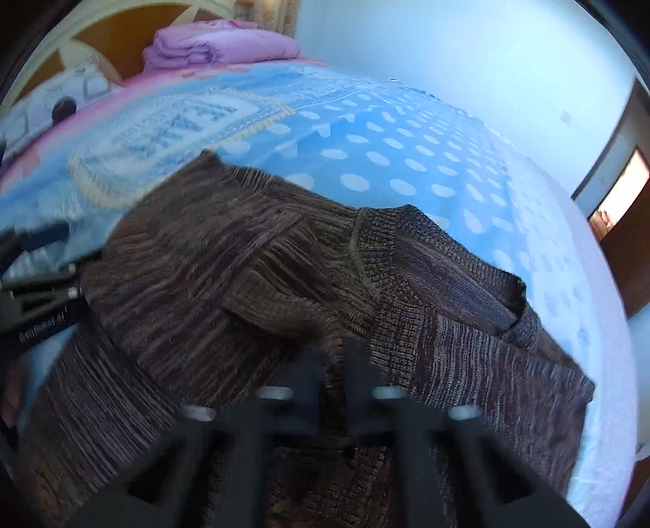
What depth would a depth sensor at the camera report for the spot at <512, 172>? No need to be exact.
43 cm, roughly.
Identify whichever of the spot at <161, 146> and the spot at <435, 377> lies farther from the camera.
The spot at <161, 146> is further away.
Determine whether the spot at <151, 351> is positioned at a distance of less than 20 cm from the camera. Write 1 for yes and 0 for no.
1
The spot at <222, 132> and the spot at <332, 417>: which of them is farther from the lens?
The spot at <222, 132> is further.
